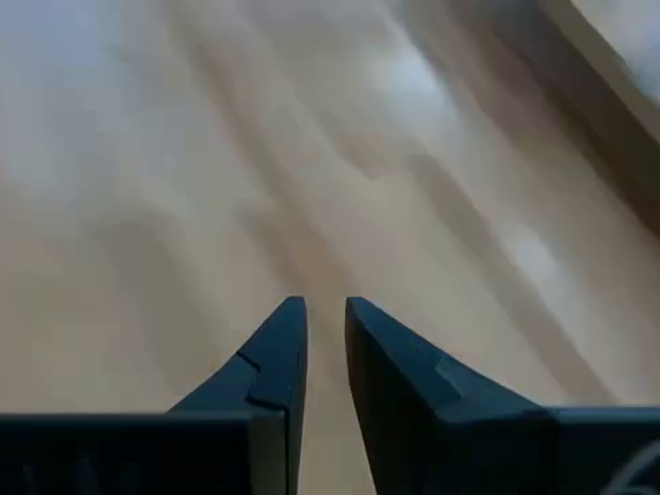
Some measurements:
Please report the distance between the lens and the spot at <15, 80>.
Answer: 19.7 cm
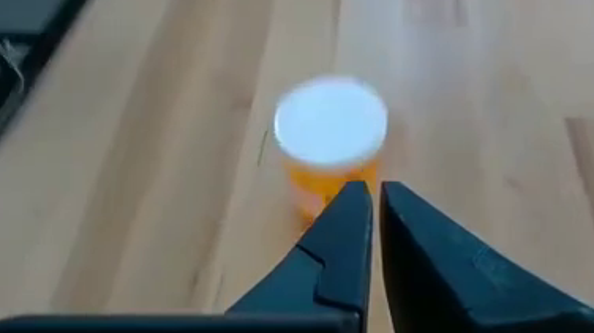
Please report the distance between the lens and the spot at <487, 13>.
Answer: 34.2 cm
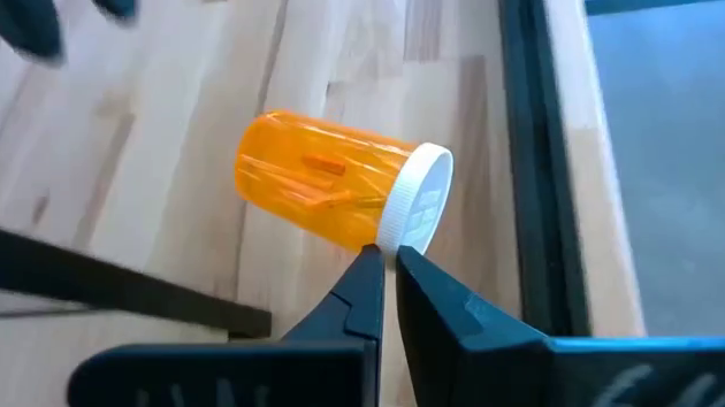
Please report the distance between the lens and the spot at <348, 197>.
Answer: 11.5 cm
